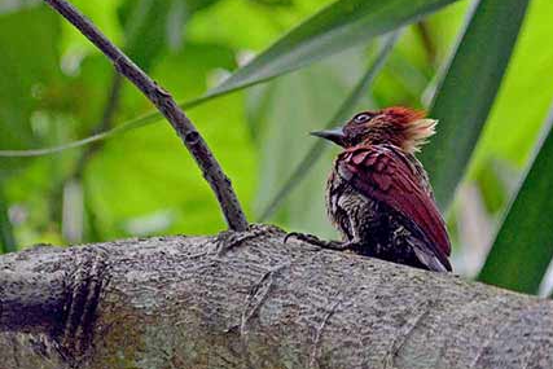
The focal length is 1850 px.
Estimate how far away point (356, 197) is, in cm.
204.1
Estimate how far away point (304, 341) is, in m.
1.62
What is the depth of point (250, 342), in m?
1.65
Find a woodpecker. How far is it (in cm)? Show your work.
Location: (385, 190)
Edges: (367, 111), (402, 263)
Size in pixels = √((402 - 367)² + (263 - 111)²) = 156 px
Real size ≈ 17.0 cm
Distance from the camera = focal length · real size / size in pixels = 1850 · 17.0 / 156 = 201.6 cm
